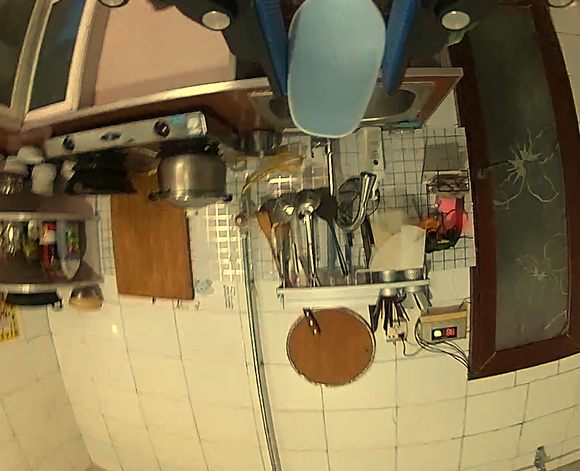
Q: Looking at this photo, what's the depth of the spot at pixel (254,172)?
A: About 5 feet
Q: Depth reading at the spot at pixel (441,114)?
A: About 4 feet
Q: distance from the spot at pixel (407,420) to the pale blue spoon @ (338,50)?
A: About 6 feet
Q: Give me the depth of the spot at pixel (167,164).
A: About 4 feet
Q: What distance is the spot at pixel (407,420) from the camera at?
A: About 5 feet
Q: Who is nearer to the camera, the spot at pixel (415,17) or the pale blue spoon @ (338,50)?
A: The spot at pixel (415,17)
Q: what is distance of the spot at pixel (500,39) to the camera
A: About 4 feet
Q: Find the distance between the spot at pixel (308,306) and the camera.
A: About 5 feet
